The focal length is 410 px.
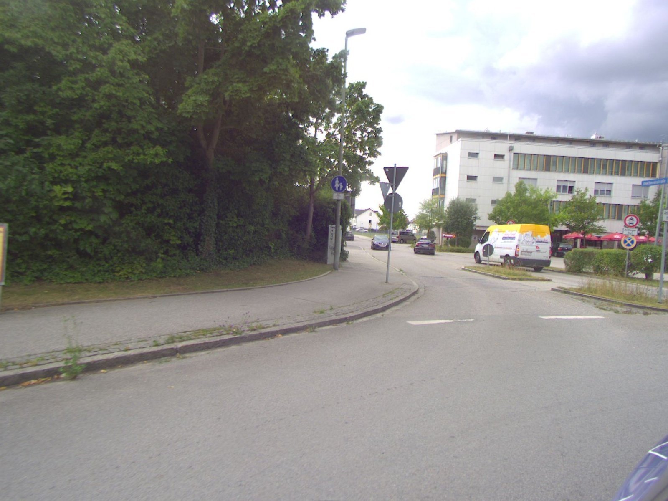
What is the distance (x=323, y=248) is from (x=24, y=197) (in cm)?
1315

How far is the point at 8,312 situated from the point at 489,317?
786cm

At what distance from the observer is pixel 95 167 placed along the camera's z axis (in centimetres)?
843

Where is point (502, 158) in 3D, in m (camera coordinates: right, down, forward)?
(21.40, -11.28, 52.89)

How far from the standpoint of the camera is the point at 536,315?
836 cm

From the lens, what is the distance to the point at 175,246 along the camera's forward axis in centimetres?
1066

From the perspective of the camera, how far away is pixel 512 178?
5316 cm

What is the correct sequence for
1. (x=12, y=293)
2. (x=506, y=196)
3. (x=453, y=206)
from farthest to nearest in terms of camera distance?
(x=506, y=196), (x=453, y=206), (x=12, y=293)

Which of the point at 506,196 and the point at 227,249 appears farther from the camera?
the point at 506,196

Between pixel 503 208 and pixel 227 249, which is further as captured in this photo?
pixel 503 208

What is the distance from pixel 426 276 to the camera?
15.9m

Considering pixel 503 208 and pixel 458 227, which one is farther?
pixel 503 208

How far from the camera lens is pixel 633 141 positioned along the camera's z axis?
5568 centimetres

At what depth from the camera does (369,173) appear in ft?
53.5

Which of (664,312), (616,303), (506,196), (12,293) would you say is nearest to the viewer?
(12,293)

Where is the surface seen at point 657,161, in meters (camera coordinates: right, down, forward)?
(43.31, -11.49, 55.95)

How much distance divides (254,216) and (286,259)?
300 centimetres

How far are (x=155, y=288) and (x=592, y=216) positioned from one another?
49866 mm

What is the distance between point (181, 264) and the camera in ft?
32.5

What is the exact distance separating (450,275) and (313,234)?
583 centimetres

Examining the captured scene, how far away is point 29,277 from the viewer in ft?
24.6

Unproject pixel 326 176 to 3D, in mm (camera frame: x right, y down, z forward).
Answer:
(-297, -2925, 16932)

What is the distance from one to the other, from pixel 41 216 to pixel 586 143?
61184 mm
